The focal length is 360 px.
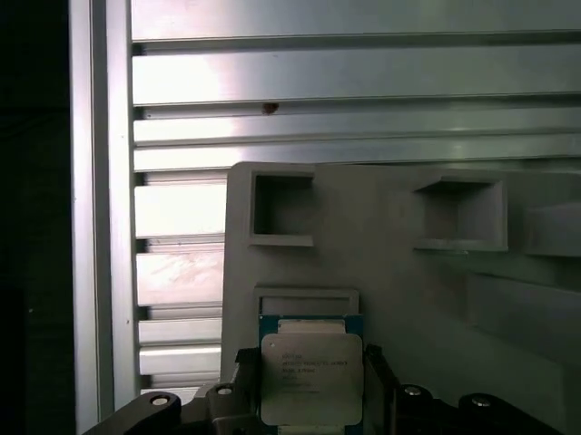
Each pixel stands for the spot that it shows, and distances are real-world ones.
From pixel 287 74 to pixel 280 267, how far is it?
0.117m

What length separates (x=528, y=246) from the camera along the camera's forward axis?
8.26 inches

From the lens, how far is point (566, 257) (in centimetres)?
21.2

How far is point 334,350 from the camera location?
0.146 m

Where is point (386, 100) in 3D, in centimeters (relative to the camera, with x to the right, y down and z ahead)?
(6.0, -7.4, 22.0)

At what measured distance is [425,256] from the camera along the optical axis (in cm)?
20.9

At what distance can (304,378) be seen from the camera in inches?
5.76

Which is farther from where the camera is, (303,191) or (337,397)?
(303,191)

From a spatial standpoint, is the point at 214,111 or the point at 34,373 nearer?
the point at 214,111

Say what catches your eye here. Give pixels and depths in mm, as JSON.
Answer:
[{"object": "grey fixture", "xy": [408, 300], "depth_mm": 208}, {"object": "cpu", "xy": [310, 373], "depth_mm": 146}]

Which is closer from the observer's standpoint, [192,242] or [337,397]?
[337,397]

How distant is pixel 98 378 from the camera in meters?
0.208

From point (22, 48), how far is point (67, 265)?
64.5cm

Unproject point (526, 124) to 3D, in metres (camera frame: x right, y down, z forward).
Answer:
(0.148, -0.060, 0.221)

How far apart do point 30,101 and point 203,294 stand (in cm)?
114.7

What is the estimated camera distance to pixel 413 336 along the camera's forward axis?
0.680 ft

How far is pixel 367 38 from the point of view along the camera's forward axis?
22.1cm

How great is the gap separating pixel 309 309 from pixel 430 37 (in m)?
0.182
